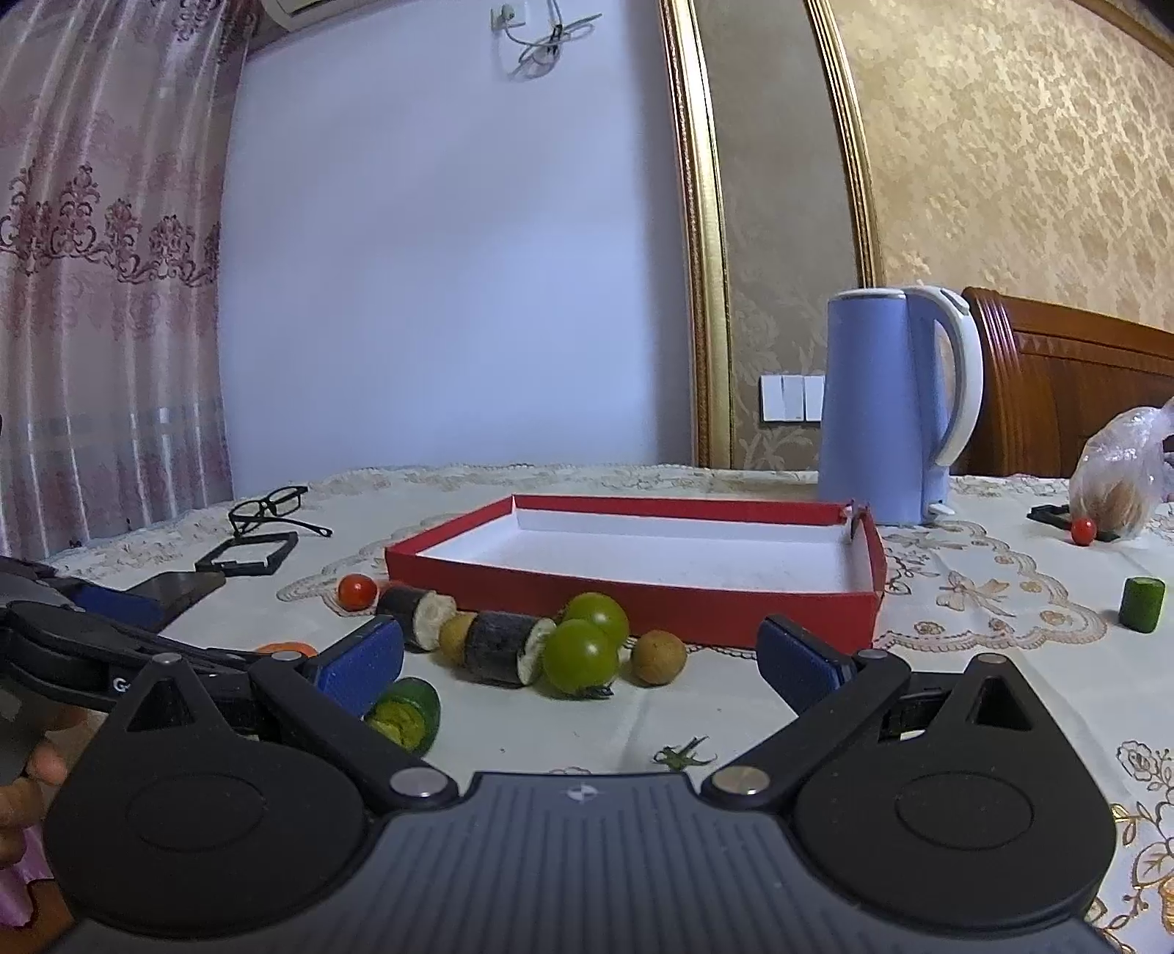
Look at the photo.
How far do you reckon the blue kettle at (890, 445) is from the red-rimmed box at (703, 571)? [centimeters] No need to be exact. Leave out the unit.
24
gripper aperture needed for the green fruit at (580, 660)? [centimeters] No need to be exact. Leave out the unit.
3
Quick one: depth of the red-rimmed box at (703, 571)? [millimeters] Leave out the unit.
387
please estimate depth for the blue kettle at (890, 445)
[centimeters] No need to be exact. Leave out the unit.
46
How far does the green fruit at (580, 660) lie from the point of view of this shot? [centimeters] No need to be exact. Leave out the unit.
23
